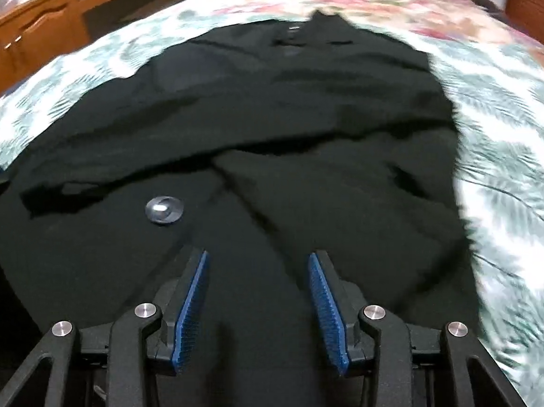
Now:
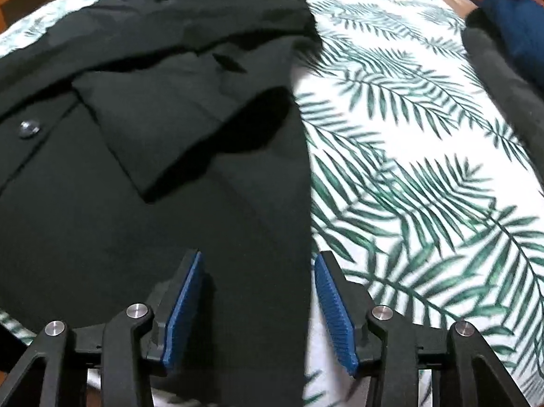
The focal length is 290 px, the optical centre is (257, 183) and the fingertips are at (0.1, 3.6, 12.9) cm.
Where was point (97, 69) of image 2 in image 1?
[248, 149]
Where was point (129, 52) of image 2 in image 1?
[284, 132]
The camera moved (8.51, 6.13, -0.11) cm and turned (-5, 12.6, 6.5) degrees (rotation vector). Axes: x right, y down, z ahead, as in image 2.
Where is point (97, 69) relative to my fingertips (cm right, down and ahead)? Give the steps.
In image 1: (248, 149)
Lens distortion: too large to triangulate
Depth by eye ≈ 22.4 cm
Right of the camera ≈ -14.8 cm
Down from the camera ≈ -10.5 cm
From the fingertips = (right, down, depth) - fingertips = (-14.8, -10.5, 22.4) - (0.1, 3.6, 12.9) = (-14.9, -14.1, 9.5) cm
Would closing now pinch that exact spot? no
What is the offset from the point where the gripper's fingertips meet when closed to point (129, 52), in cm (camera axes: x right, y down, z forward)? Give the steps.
In image 1: (284, 132)
Lens distortion: too large to triangulate
Depth by eye ≈ 23.6 cm
Right of the camera ≈ -12.2 cm
Down from the camera ≈ -12.5 cm
From the fingertips = (right, down, depth) - fingertips = (-12.2, -12.5, 23.6) - (0.1, 3.6, 12.9) = (-12.3, -16.1, 10.7) cm
Would closing now pinch that exact spot? no
